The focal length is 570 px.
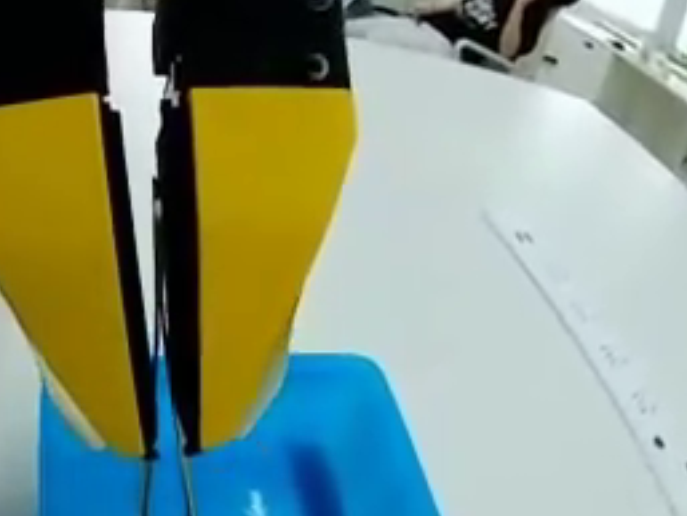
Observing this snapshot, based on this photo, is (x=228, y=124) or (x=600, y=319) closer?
(x=228, y=124)

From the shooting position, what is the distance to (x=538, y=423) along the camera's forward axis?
29.5cm

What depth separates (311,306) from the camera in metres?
0.308

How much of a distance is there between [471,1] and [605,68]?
100.2 cm

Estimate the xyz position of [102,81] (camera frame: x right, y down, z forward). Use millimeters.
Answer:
(-27, -21, 59)

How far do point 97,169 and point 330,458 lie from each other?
187 millimetres

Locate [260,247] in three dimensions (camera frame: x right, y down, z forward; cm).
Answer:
(-1.0, -0.1, 6.8)

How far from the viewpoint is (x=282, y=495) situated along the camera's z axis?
20.9 cm

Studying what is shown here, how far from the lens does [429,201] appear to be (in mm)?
452

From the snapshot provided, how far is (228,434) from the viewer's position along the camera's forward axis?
0.073m

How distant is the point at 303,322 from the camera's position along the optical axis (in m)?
0.297

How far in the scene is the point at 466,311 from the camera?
35.2 centimetres

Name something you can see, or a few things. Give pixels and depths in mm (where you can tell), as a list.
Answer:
- tweezers [188, 495]
- container [386, 511]: 185 mm

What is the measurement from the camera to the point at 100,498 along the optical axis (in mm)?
179

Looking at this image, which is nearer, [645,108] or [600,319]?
[600,319]

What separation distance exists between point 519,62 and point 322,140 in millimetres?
2343

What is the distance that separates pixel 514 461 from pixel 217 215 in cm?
25.3

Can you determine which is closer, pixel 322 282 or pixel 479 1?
pixel 322 282
